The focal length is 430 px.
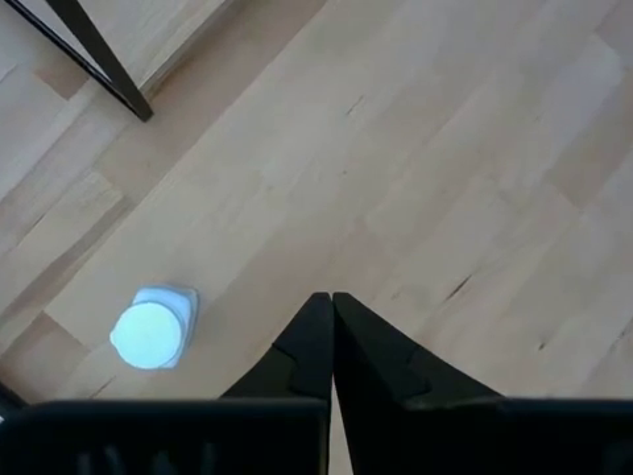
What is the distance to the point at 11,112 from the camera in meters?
0.313

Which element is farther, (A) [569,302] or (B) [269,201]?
(A) [569,302]

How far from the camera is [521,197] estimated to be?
379mm

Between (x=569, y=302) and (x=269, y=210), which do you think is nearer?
(x=269, y=210)

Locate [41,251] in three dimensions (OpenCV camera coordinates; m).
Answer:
(-0.212, 0.011, 0.314)

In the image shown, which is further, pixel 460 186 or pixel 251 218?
pixel 460 186

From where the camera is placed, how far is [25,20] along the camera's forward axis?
317 millimetres

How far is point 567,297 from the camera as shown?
1.252 feet

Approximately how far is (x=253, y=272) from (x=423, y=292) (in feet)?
0.466

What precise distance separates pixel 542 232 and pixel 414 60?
185 millimetres

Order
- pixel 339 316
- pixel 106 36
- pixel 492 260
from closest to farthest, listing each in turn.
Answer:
pixel 339 316 < pixel 106 36 < pixel 492 260

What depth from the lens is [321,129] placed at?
353 mm

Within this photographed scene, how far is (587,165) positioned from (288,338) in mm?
404

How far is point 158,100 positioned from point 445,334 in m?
0.301

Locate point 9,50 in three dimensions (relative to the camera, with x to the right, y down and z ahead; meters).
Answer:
(-0.238, -0.145, 0.314)

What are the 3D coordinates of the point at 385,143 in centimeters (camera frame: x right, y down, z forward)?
(5.7, -7.8, 36.1)

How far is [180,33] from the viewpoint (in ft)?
0.952

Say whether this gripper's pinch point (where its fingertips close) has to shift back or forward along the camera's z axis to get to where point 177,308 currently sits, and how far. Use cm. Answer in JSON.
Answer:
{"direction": "forward", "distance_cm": 14.8}

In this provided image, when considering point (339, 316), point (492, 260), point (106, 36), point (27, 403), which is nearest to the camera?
point (339, 316)

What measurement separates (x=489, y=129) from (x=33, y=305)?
398 mm

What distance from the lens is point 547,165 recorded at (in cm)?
38.4

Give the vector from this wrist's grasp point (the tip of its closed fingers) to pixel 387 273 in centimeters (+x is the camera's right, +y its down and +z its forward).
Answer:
(5.5, 1.0, 24.7)

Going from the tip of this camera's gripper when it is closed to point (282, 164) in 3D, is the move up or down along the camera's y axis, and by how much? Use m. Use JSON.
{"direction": "up", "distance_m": 0.079}

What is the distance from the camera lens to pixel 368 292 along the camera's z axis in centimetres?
35.4

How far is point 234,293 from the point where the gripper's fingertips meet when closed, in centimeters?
23.8

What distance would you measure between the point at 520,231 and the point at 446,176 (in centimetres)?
8.1

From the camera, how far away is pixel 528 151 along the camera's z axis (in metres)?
0.381
